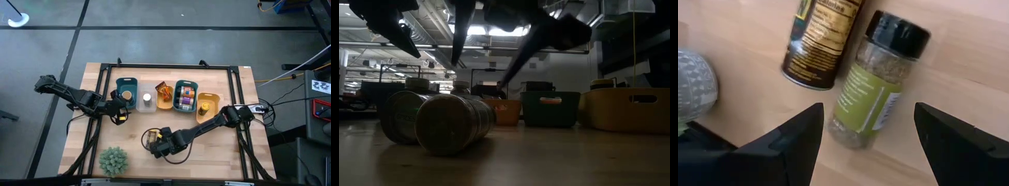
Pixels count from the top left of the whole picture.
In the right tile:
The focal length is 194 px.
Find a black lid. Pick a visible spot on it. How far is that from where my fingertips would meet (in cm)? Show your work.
Where the fingertips would meet: at (872, 112), depth ≈ 10.9 cm
Black lid: at (898, 35), depth ≈ 12.8 cm
Ahead = object depth - fingertip depth = 12.8 - 10.9 = 1.9 cm
Right of the fingertips ≈ 1.9 cm
Down from the fingertips ≈ -4.8 cm
Total distance = √(ahead² + right² + down²) = √(1.9² + 1.9² + (-4.8)²) = 5.5 cm
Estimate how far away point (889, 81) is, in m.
0.138
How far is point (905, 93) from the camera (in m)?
0.175
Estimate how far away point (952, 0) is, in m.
0.149
